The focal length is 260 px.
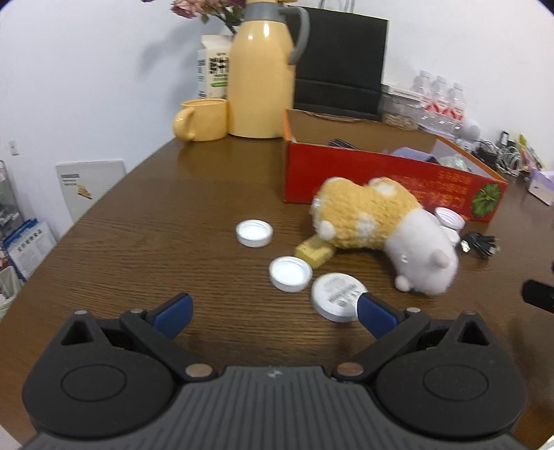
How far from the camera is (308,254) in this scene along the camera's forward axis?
20.4 cm

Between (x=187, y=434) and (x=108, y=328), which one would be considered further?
(x=108, y=328)

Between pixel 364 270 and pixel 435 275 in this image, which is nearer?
pixel 435 275

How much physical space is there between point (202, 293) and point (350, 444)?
16.0 cm

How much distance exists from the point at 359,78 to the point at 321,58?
0.106 m

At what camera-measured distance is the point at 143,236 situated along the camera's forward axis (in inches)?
8.99

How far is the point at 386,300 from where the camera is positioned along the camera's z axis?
0.181 m

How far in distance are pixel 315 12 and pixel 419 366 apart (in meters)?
0.689

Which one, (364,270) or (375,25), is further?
(375,25)

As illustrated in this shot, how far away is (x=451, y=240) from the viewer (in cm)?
23.3

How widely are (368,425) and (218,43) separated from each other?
649mm

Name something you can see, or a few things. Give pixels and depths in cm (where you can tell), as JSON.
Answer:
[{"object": "coiled black cable", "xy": [480, 244]}, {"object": "yellow mug", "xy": [203, 119], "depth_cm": 45.1}, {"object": "small yellow block", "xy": [315, 251], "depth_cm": 20.7}, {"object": "yellow thermos jug", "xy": [261, 76], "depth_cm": 42.6}, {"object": "red cardboard box", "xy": [369, 165], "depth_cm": 25.5}, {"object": "labelled white lid", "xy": [338, 294], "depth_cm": 17.4}]

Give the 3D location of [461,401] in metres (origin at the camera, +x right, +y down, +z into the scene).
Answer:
(0.042, 0.039, 0.038)

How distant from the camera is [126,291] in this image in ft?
0.565

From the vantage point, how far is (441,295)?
18.5 centimetres

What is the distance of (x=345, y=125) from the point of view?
0.443 meters

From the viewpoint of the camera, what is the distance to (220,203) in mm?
286

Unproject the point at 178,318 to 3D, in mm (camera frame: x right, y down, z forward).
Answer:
(-48, 43, 115)
